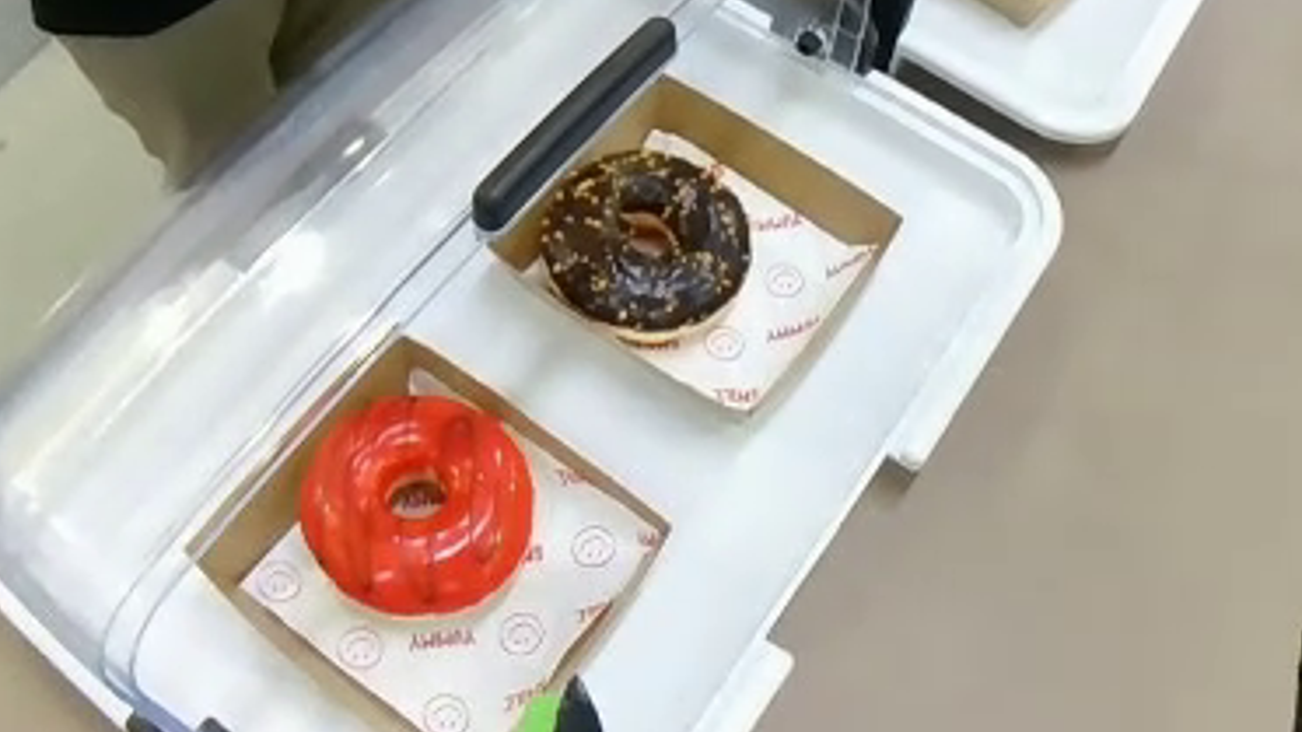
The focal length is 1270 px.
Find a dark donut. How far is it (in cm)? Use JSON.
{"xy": [649, 253], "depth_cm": 54.9}
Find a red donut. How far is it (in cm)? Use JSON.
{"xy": [414, 506], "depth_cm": 48.9}
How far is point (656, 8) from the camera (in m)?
0.416
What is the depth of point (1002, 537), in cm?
54.5
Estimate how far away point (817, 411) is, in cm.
55.2
